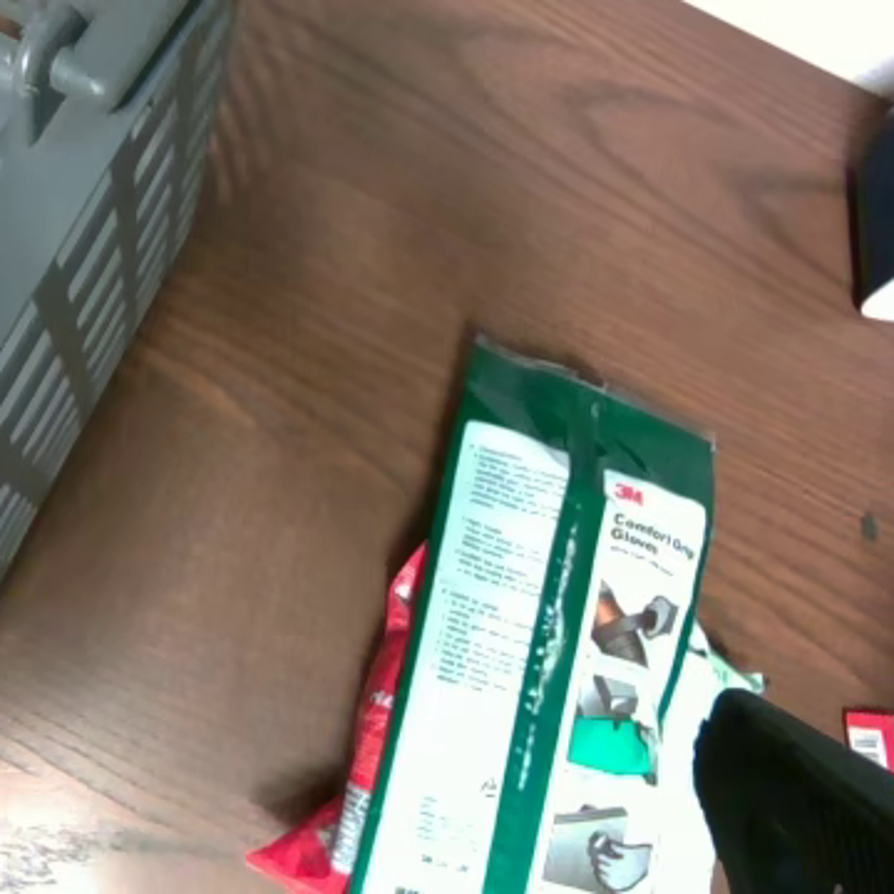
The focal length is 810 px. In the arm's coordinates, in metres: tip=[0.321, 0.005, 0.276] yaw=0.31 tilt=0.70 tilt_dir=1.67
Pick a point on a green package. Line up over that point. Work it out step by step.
Green package: pixel (515, 805)
Spot straight below the gripper: (217, 657)
Error right in the picture ~ 0.121 m
Error up in the picture ~ -0.058 m
Picture right, in the arm's axes = (cos(yaw), sin(yaw)) = (cos(0.31), sin(0.31)) = (0.952, 0.305)
Picture up, in the arm's axes = (-sin(yaw), cos(yaw)) = (-0.305, 0.952)
Move = error right * picture right + error up * picture up = 0.121 * (0.952, 0.305) + (-0.058) * (-0.305, 0.952) = (0.133, -0.018) m
Target = tip + move = (0.321, 0.005) + (0.133, -0.018) = (0.454, -0.013) m
Distance to move = sqrt(0.133**2 + (-0.018)**2) = 0.134 m
Lined up already (within 0.02 m)? 0.134 >= 0.02, so no
